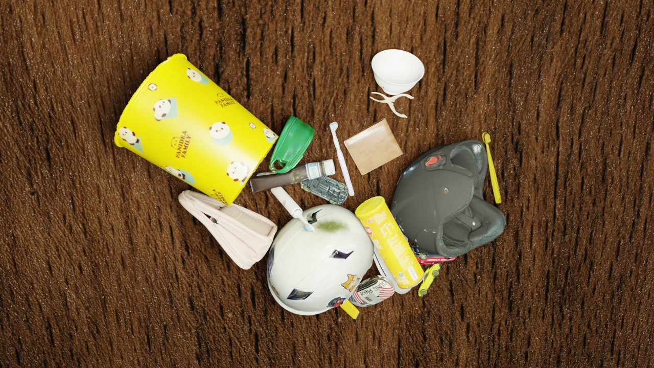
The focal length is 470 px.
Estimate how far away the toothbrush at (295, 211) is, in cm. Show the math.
Edges: (274, 187), (312, 231)
Real span parallel to the image plane ≈ 13.1 cm
Apparent span = sqrt((312 - 274)^2 + (231 - 187)^2) = 58 px
Depth = focal length * real span / apparent span = 470 * 13.1 / 58 = 106.2 cm
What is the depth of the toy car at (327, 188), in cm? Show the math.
Edges: (302, 181), (344, 202)
Real span parallel to the image plane ≈ 11.4 cm
Apparent span = sqrt((344 - 302)^2 + (202 - 181)^2) = 47 px
Depth = focal length * real span / apparent span = 470 * 11.4 / 47 = 114.0 cm
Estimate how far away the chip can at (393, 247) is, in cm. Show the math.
Edges: (366, 200), (413, 286)
Real span parallel to the image plane ≈ 22.1 cm
Apparent span = sqrt((413 - 366)^2 + (286 - 200)^2) = 98 px
Depth = focal length * real span / apparent span = 470 * 22.1 / 98 = 106.0 cm
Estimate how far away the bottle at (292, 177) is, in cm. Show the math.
Edges: (250, 185), (334, 166)
Real span parallel to the image plane ≈ 20.1 cm
Apparent span = sqrt((334 - 250)^2 + (185 - 166)^2) = 86 px
Depth = focal length * real span / apparent span = 470 * 20.1 / 86 = 109.8 cm
